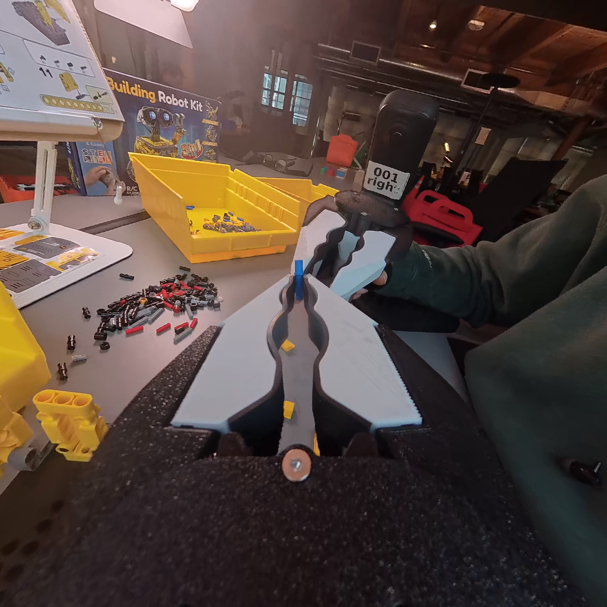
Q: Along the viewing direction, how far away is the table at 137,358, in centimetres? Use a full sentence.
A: From the lens, the table at 137,358 is about 24.2 centimetres away.
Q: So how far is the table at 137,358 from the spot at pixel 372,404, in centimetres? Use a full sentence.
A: The table at 137,358 and the spot at pixel 372,404 are 24.8 centimetres apart.
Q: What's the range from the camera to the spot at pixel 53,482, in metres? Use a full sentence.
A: The range from the camera to the spot at pixel 53,482 is 0.138 metres.
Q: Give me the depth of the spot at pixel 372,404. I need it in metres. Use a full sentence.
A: Measured from the camera, the spot at pixel 372,404 is 0.068 metres away.
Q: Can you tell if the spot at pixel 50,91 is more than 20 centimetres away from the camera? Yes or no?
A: yes
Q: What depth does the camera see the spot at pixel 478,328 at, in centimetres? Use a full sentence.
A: Seen from the camera, the spot at pixel 478,328 lies at a depth of 44.1 centimetres.
